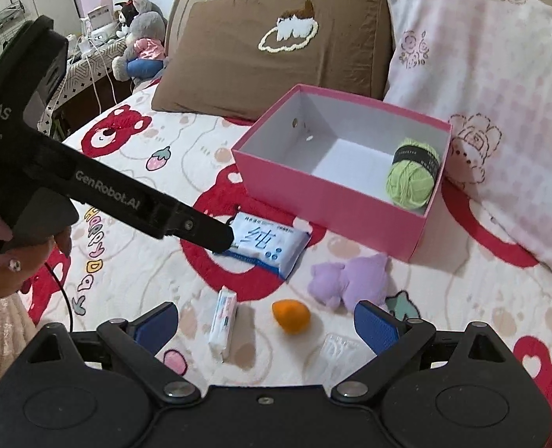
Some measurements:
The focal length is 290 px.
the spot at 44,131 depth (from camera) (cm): 97.8
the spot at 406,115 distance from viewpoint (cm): 41.6
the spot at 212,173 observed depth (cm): 55.4
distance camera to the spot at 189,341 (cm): 35.0
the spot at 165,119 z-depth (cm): 72.6
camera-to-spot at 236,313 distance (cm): 37.1
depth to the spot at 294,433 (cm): 4.4
